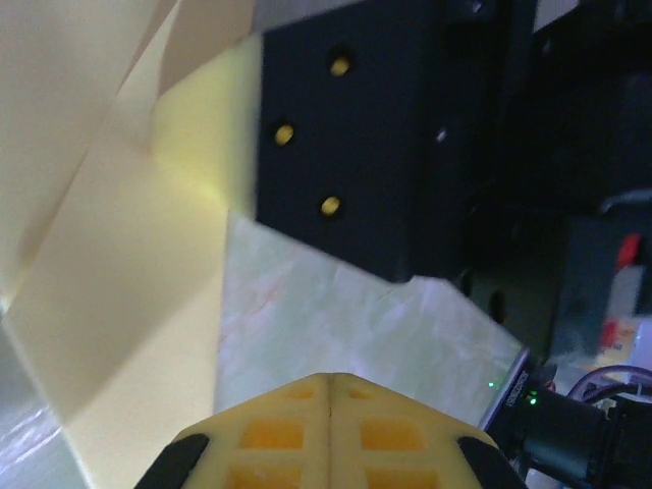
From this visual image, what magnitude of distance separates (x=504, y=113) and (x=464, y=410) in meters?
0.262

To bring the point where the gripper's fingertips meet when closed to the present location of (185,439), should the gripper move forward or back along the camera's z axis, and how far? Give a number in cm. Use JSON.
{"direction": "back", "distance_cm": 3.2}

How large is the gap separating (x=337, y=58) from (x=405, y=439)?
0.231 feet

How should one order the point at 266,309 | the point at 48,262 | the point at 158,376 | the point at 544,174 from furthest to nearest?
the point at 266,309 → the point at 158,376 → the point at 48,262 → the point at 544,174

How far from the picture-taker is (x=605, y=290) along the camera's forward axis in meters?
0.061

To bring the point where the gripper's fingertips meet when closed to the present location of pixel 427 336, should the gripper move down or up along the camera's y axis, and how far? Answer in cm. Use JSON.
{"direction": "down", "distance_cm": 2.3}

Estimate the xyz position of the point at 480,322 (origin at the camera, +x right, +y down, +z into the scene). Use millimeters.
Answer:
(109, 55, 282)

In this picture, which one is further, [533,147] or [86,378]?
[86,378]

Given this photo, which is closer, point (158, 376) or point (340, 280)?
point (158, 376)

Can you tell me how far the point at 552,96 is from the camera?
0.226 ft

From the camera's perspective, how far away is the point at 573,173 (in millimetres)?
62

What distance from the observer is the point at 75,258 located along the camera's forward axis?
93 mm

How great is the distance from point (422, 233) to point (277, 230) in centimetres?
3.0

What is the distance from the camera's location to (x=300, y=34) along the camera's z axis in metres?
0.072

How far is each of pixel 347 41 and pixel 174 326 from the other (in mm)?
87

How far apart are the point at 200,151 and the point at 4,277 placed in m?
0.049

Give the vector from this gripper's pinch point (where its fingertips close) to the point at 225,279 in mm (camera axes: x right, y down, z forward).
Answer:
(-32, -19, 29)

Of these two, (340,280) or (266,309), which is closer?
(266,309)

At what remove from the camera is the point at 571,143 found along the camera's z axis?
0.063m

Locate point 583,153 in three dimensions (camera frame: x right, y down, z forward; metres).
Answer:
(0.039, -0.014, 0.060)

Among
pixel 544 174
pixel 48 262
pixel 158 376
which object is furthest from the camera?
pixel 158 376

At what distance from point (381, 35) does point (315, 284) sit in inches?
3.88

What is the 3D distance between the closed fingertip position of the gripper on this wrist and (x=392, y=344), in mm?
113

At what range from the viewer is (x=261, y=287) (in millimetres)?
135

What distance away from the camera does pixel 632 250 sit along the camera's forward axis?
6.2 centimetres

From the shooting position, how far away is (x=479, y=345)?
287 millimetres

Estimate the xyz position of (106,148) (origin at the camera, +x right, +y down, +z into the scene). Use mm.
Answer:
(-52, -23, 94)
